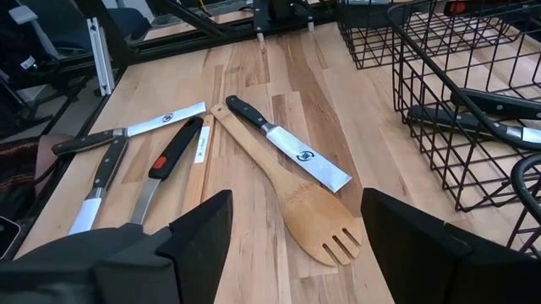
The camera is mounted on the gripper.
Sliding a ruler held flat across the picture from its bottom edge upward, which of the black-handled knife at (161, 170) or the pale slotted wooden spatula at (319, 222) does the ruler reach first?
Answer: the pale slotted wooden spatula
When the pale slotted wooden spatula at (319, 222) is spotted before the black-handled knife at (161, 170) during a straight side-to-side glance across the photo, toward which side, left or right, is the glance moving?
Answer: left
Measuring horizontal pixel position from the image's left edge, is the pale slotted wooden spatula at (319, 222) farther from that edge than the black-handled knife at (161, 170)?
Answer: yes
